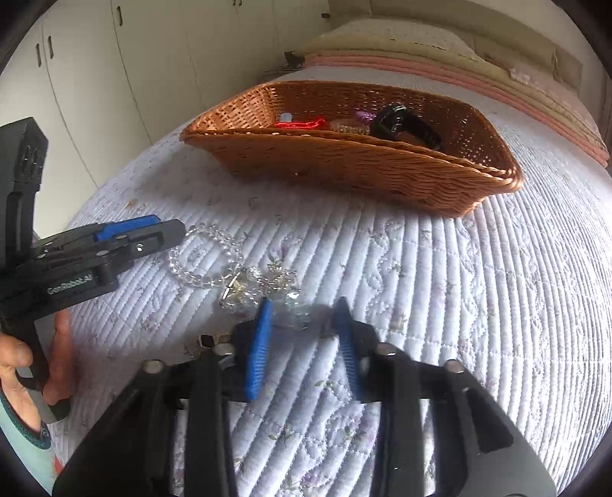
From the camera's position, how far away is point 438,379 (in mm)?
62

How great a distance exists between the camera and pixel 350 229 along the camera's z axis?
162mm

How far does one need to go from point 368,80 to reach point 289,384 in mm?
723

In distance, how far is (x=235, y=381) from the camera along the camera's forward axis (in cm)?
6.6

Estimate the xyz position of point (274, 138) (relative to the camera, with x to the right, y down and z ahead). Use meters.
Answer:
(-0.020, -0.072, 0.140)

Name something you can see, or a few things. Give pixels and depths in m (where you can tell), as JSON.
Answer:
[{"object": "red bracelet", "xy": [302, 124]}, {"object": "black watch", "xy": [402, 126], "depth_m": 0.181}, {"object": "wicker basket", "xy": [344, 164], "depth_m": 0.152}, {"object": "clear bead bracelet", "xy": [207, 252]}]

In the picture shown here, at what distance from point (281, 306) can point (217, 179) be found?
0.16 meters

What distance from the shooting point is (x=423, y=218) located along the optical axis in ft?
0.54

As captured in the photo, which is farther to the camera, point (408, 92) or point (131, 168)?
point (131, 168)

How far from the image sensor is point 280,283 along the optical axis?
141 millimetres

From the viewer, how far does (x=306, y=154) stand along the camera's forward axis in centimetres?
15.2

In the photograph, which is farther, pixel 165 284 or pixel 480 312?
pixel 165 284

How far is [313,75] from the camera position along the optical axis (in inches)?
24.30

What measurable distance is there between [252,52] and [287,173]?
168.9cm

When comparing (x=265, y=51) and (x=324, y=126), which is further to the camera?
(x=265, y=51)

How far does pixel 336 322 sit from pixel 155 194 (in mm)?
243

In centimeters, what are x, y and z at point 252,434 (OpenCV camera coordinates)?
(-2.6, 9.1, 8.7)

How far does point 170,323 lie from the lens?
0.13m
